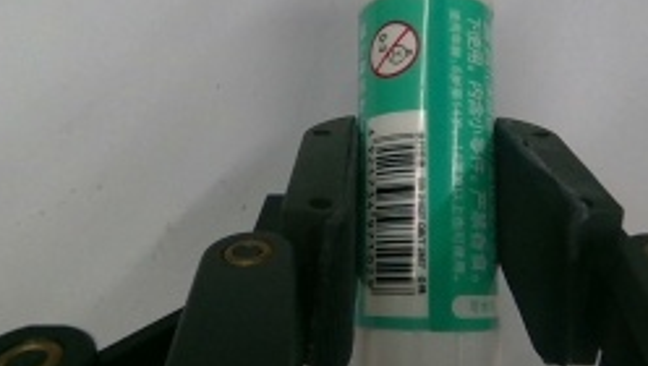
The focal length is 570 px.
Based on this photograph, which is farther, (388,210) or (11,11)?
(11,11)

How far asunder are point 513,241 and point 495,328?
13 mm

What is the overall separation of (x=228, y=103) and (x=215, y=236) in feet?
0.106

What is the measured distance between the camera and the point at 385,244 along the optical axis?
84 mm

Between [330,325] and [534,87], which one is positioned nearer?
[330,325]

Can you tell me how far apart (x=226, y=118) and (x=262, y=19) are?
2.8 cm

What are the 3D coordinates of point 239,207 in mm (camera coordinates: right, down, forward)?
(-19, 6, 133)

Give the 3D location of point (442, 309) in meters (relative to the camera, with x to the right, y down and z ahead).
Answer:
(0.017, 0.018, 0.081)

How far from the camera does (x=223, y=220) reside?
132mm

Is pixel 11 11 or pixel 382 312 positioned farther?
pixel 11 11

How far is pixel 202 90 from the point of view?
140 mm

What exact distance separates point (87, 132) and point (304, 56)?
2.10 inches

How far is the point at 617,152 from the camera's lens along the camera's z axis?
139 mm

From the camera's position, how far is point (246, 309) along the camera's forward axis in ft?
0.207

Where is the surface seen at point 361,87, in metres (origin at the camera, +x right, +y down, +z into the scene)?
(0.006, -0.015, 0.089)

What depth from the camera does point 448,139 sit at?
0.265ft

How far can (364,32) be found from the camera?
8.9 centimetres

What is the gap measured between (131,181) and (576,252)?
9.9 centimetres

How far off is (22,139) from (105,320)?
0.045m

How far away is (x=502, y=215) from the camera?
0.285 ft

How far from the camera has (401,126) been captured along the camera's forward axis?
8.2 centimetres
